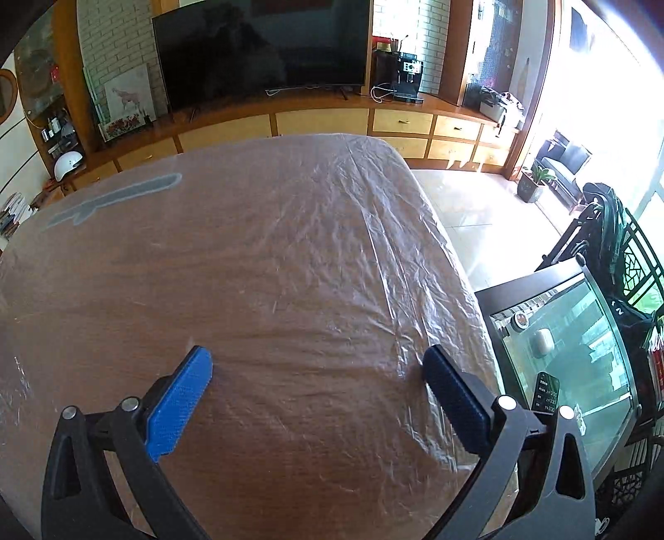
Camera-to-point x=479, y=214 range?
approx. 142.2 centimeters
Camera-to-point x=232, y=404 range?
approx. 10.1 centimeters
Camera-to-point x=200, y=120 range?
approx. 112.7 centimeters
